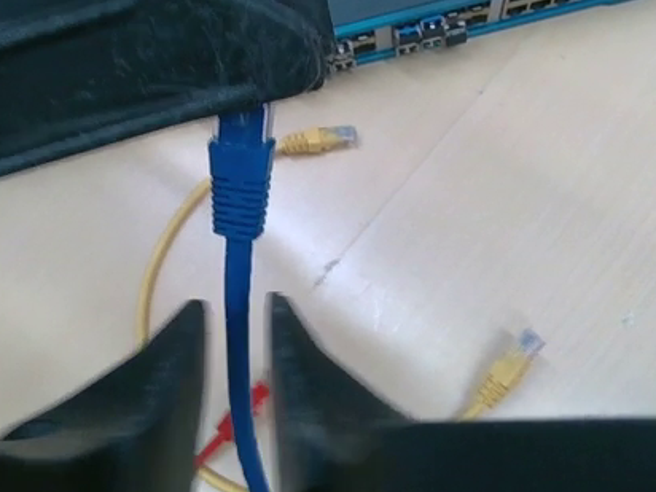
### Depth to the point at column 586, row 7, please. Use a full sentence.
The distance from the camera to the point at column 586, row 7 comes out to 39.2 centimeters.

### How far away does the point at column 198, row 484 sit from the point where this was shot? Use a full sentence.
The z-distance from the camera to the point at column 198, row 484 is 34.3 centimeters.

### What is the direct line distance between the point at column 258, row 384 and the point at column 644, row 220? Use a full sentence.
The direct distance between the point at column 258, row 384 and the point at column 644, row 220 works out to 22.7 centimeters.

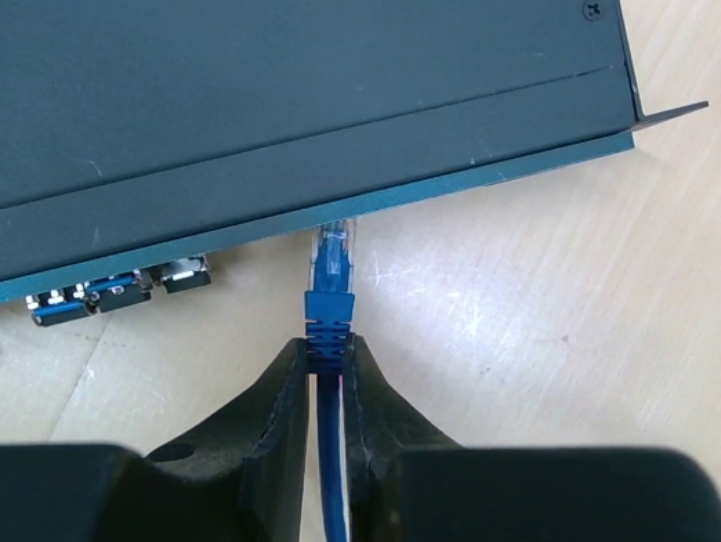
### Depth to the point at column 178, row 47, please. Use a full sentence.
The distance from the camera to the point at column 178, row 47 comes out to 12.4 centimeters.

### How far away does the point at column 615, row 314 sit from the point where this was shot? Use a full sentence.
The z-distance from the camera to the point at column 615, row 314 is 18.5 centimeters.

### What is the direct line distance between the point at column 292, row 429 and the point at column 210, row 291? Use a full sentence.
The direct distance between the point at column 292, row 429 and the point at column 210, row 291 works out to 8.6 centimeters.

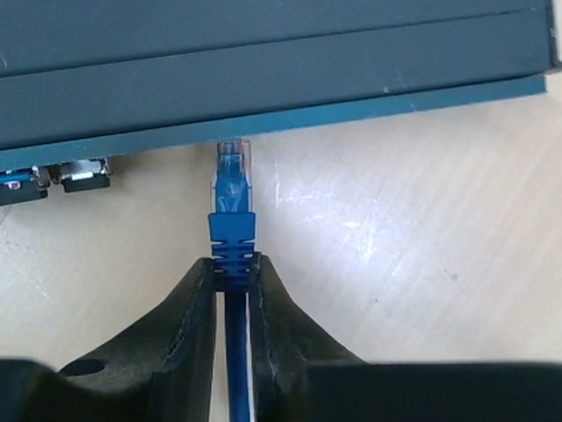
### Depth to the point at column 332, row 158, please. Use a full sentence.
The distance from the camera to the point at column 332, row 158 comes out to 17.3 centimeters.

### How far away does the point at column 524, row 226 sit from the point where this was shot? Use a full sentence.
The z-distance from the camera to the point at column 524, row 226 is 18.9 centimeters.

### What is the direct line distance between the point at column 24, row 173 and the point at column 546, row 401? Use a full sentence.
The direct distance between the point at column 24, row 173 and the point at column 546, row 401 works out to 12.0 centimeters.

